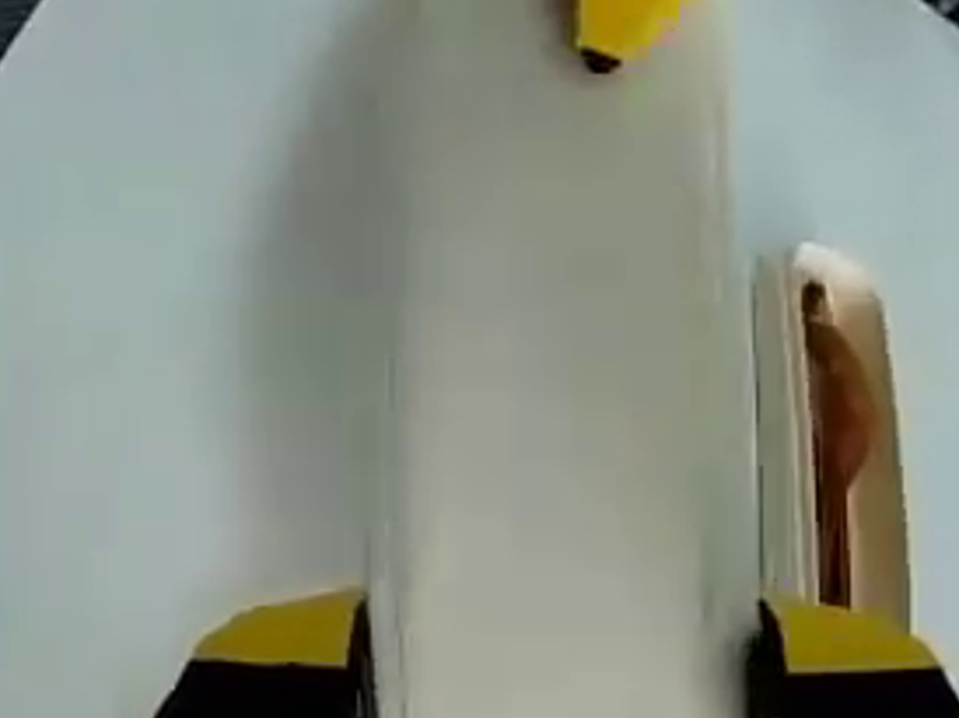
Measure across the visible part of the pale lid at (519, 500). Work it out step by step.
Real size ~ 5.1 cm
Endpoints: (379, 500), (750, 500)
Size in pixels = 750 - 379 = 371 px
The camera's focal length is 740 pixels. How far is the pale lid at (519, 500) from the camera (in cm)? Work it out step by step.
Distance = focal length * real size / size in pixels = 740 * 5.1 / 371 = 10.2 cm
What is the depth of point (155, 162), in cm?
17.2
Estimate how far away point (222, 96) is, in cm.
19.0
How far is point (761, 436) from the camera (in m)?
0.227
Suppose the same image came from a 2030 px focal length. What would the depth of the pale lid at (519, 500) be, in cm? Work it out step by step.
Distance = focal length * real size / size in pixels = 2030 * 5.1 / 371 = 27.9 cm
